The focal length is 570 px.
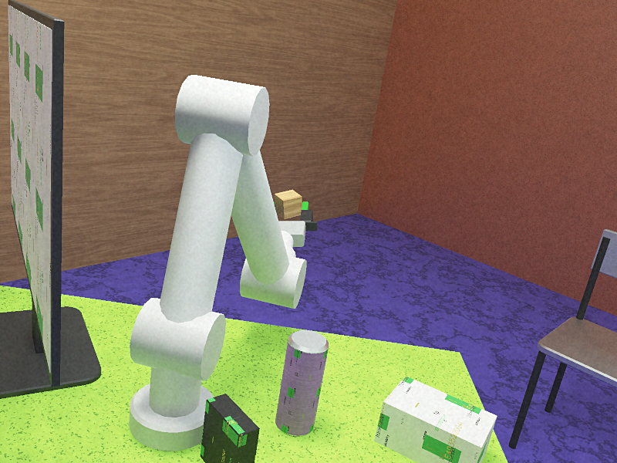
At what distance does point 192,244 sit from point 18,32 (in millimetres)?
379

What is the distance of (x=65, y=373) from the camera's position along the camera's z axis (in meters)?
0.79

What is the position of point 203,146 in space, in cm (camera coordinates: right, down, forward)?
(-12.1, -9.8, 65.9)

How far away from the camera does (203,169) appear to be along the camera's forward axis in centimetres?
65.9

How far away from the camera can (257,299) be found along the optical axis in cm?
91.8

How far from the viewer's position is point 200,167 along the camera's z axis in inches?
25.97

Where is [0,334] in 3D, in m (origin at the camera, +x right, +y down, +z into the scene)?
(-0.460, 0.154, 0.853)

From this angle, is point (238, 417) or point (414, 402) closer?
point (238, 417)

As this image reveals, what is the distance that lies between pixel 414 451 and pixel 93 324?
54.4 cm

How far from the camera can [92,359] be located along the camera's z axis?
82.8cm

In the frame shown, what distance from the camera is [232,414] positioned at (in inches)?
25.43

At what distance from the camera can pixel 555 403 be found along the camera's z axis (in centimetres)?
259.1

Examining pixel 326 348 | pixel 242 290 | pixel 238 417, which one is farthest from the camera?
pixel 242 290

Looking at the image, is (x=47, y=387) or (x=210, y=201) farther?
(x=47, y=387)

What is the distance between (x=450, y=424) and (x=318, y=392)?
0.564 feet

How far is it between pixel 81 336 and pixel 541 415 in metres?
2.19

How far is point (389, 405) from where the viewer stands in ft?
2.44
